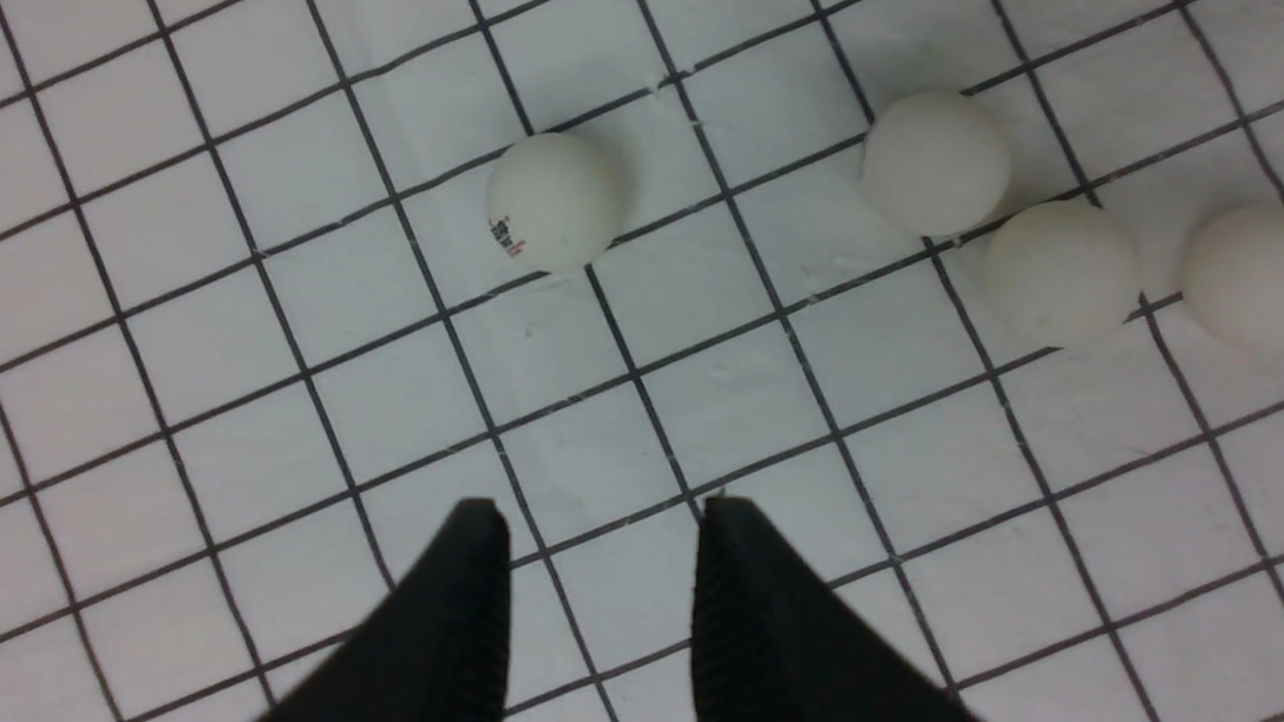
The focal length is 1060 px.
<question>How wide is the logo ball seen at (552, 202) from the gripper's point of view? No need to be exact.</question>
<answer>Approximately 41 mm</answer>
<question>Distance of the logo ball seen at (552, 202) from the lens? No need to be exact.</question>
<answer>Approximately 288 mm</answer>
